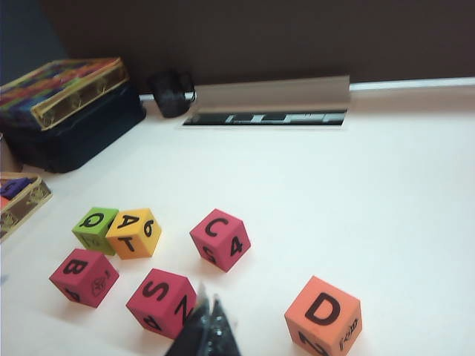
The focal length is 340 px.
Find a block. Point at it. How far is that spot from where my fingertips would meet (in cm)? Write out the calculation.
Where the fingertips would meet: at (210, 308), depth ~ 9.6 cm
Block: at (323, 317), depth ~ 30.3 cm
Ahead = object depth - fingertip depth = 30.3 - 9.6 = 20.7 cm
Right of the fingertips ~ 8.2 cm
Down from the fingertips ~ 8.8 cm
Total distance = sqrt(ahead**2 + right**2 + down**2) = sqrt(20.7**2 + 8.2**2 + 8.8**2) = 23.9 cm
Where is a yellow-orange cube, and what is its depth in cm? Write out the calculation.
Location: (134, 233)
Edges: (105, 236), (160, 231)
Size in the image = sqrt((160 - 105)**2 + (236 - 231)**2) = 55 px
True size ~ 7.7 cm
Distance = focal length * true size / size in the image = 340 * 7.7 / 55 = 47.6 cm
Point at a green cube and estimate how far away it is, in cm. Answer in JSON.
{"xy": [91, 230], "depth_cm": 48.5}
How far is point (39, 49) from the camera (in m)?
0.985
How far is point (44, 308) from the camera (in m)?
0.457
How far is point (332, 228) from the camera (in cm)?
44.5
